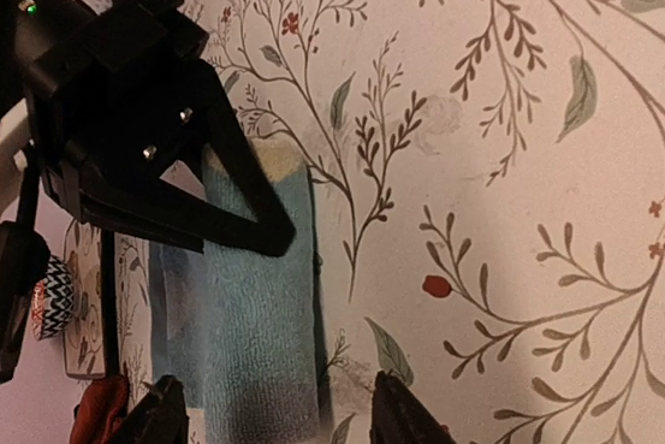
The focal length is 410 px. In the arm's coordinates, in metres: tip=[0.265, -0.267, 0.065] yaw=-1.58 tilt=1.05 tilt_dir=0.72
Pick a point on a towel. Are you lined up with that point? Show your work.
Towel: at (239, 350)
Going straight down, the gripper lands at: (411, 362)
Error right in the picture: about -0.044 m
Error up in the picture: about 0.006 m
Picture right, in the arm's axes = (cos(yaw), sin(yaw)) = (cos(-1.58), sin(-1.58)) = (-0.009, -1.000)
Picture up, in the arm's axes = (-sin(yaw), cos(yaw)) = (1.000, -0.009)
Move = error right * picture right + error up * picture up = -0.044 * (-0.009, -1.000) + 0.006 * (1.000, -0.009) = (0.006, 0.044) m
New position = tip + move = (0.265, -0.267) + (0.006, 0.044) = (0.271, -0.223) m
Distance to move = sqrt(0.006^2 + 0.044^2) = 0.044 m
Lined up (within 0.02 m)? 0.044 >= 0.02, so no
